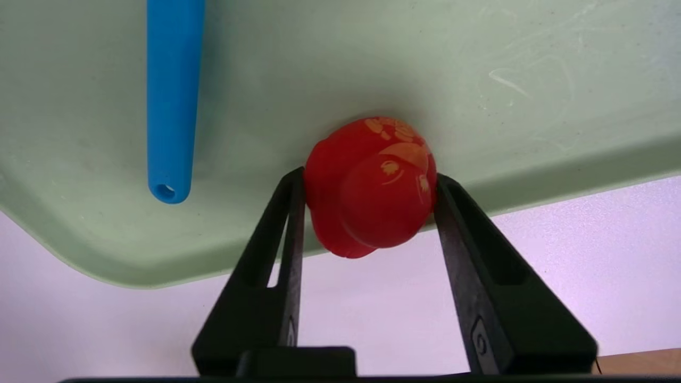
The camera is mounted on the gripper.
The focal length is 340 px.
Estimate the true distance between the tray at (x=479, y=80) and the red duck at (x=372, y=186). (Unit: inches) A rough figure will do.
Somewhere around 2 inches.
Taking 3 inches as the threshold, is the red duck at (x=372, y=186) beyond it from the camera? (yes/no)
yes
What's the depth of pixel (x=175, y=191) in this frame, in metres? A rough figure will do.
About 0.12 metres from the camera.
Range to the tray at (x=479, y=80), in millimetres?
Approximately 110 millimetres.
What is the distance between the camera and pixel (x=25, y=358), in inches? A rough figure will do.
Depth: 9 inches.
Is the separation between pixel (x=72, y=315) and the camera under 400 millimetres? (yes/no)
yes
